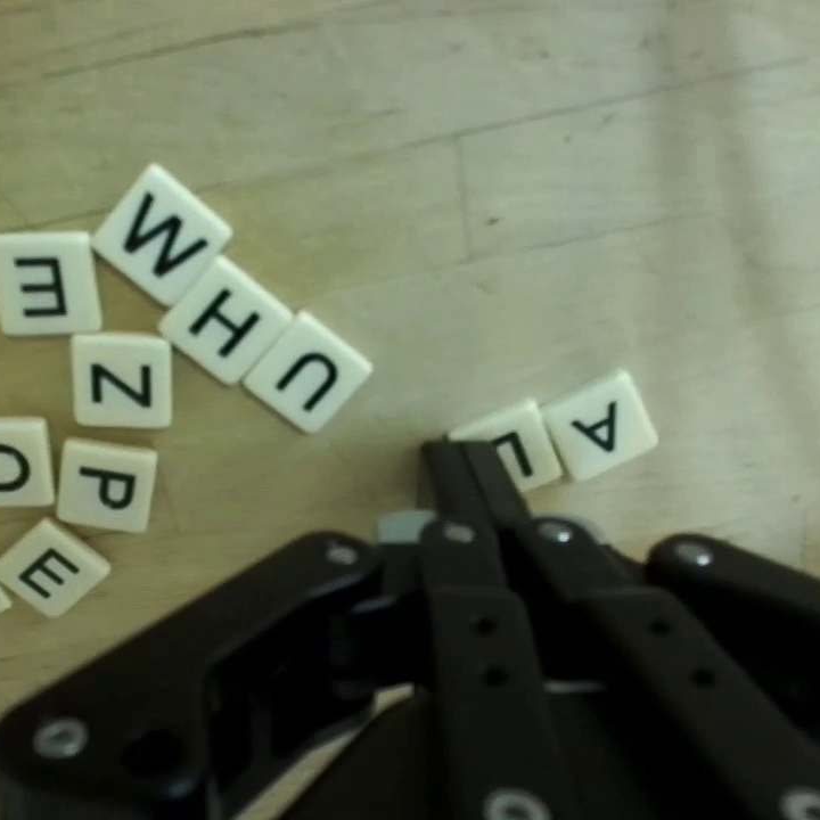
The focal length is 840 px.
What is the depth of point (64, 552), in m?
0.18
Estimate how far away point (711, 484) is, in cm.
18.0
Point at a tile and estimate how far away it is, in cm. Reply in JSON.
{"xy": [162, 237], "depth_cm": 14.9}
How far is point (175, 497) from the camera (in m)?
0.18
